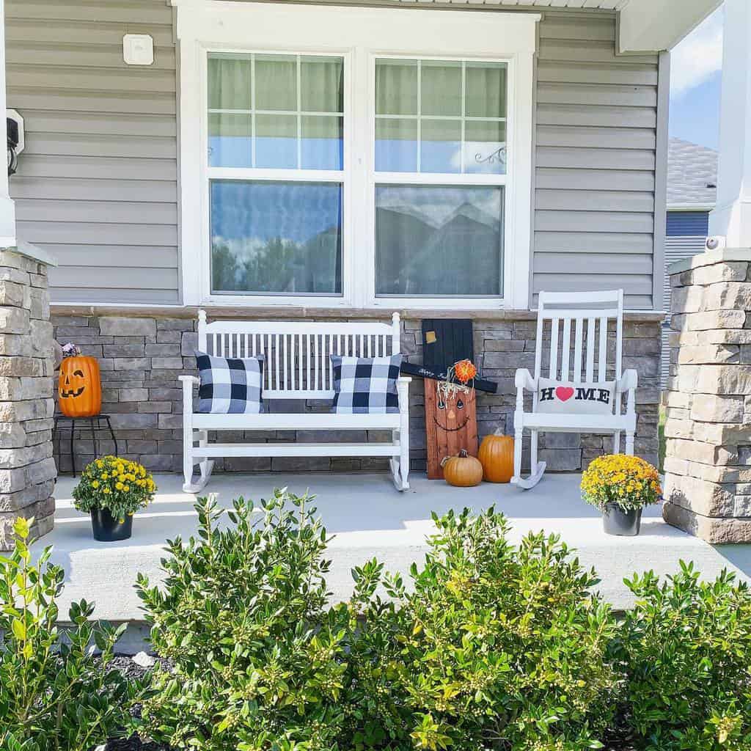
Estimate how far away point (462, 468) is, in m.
3.580
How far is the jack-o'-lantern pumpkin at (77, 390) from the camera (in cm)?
371.7
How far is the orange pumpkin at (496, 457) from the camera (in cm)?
371.3
